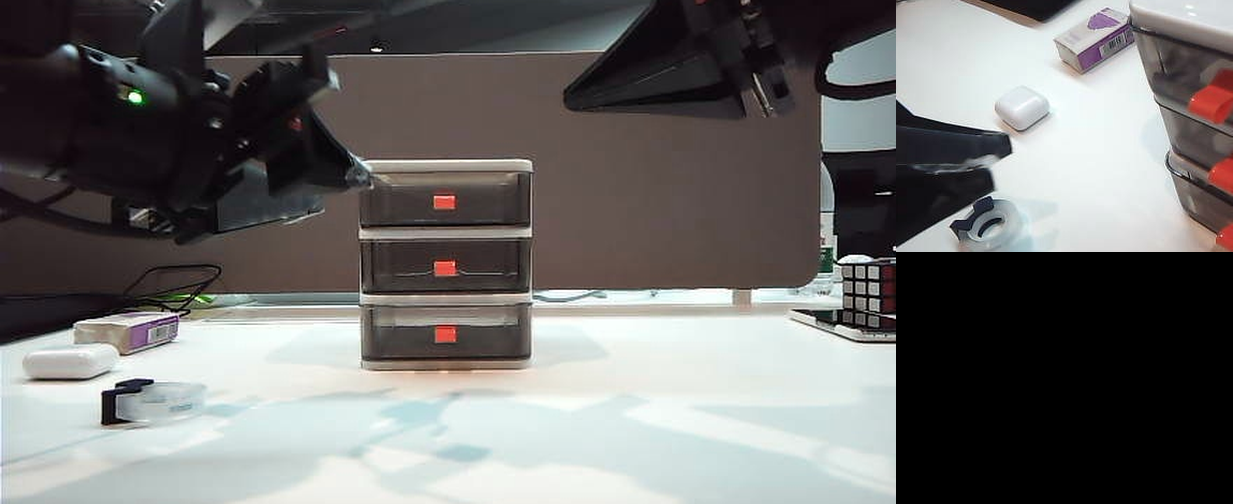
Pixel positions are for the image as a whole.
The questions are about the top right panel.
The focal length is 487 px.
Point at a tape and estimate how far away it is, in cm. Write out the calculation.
Position in the image: (990, 226)
Endpoints: (957, 237), (1020, 216)
Size in pixels = sqrt((1020 - 957)^2 + (237 - 216)^2) = 66 px
Actual size: about 5.1 cm
Depth = focal length * actual size / size in pixels = 487 * 5.1 / 66 = 37.6 cm
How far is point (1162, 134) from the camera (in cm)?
41.1
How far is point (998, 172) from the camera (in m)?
0.447
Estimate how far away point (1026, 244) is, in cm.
37.1
